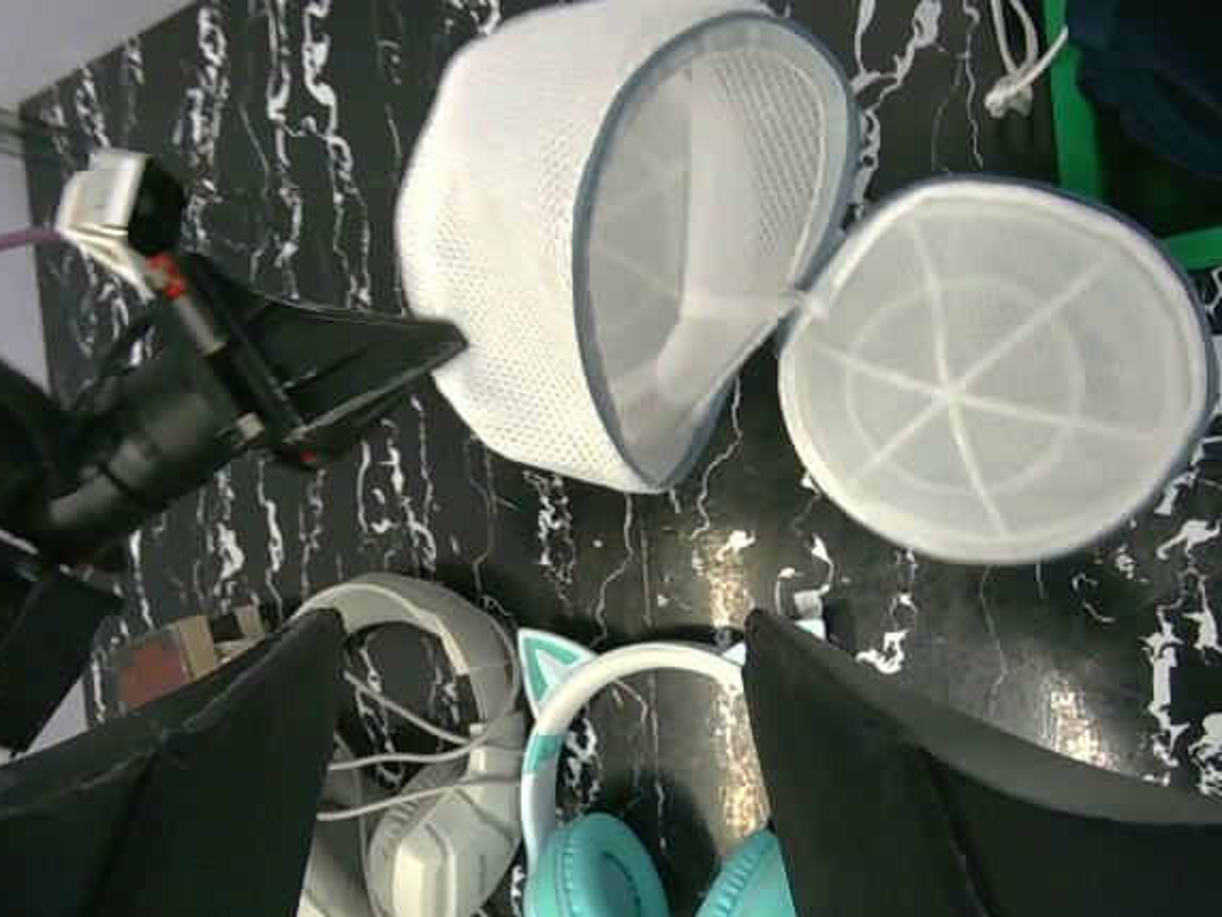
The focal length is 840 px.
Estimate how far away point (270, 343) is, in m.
0.351
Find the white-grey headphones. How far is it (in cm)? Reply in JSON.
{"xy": [426, 853], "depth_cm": 45.0}
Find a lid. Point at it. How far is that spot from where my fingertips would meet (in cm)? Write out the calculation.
Where the fingertips would meet: at (536, 631), depth ≈ 14.9 cm
Lid: at (1000, 375), depth ≈ 30.9 cm
Ahead = object depth − fingertip depth = 30.9 − 14.9 = 16.0 cm
Right of the fingertips ≈ 17.1 cm
Down from the fingertips ≈ -7.4 cm
Straight-line distance = √(ahead² + right² + down²) = √(16.0² + 17.1² + (-7.4)²) = 24.6 cm
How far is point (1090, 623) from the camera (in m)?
0.356
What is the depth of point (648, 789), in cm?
47.6
